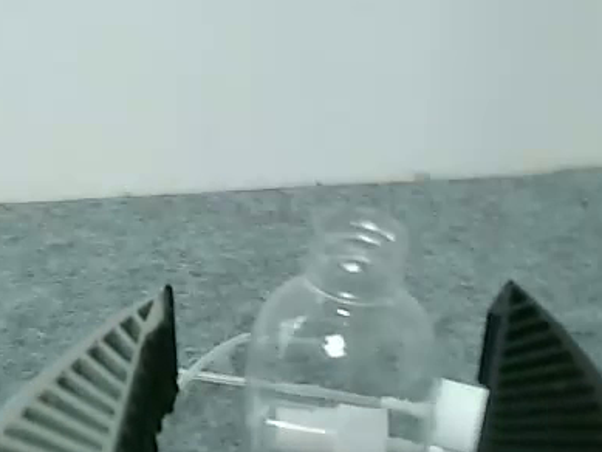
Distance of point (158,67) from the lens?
The depth is 47.4 cm.
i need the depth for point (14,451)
8.6 cm from the camera.
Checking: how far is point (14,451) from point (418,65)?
Around 45.4 cm, point to point.
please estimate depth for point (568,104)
I'd estimate 53.0 cm.
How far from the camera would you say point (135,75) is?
47.3 cm, roughly.
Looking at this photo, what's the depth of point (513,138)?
Roughly 53.8 cm from the viewpoint.
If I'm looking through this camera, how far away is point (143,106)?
48.8 cm.
